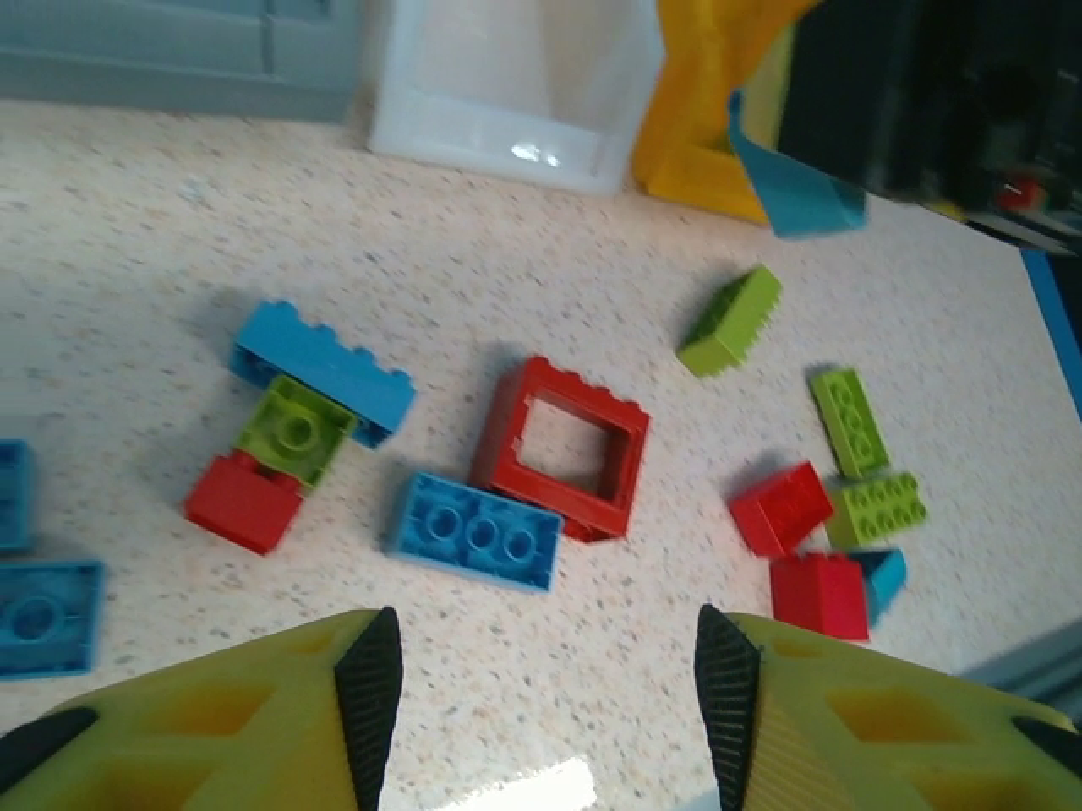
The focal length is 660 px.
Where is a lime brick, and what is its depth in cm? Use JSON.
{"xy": [876, 507], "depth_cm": 36.6}
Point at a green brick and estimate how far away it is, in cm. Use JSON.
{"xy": [722, 337], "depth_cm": 32.9}
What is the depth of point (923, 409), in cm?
44.4
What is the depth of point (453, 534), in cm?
24.7
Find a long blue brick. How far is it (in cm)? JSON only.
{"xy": [51, 600], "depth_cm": 18.6}
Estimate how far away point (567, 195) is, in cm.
34.7
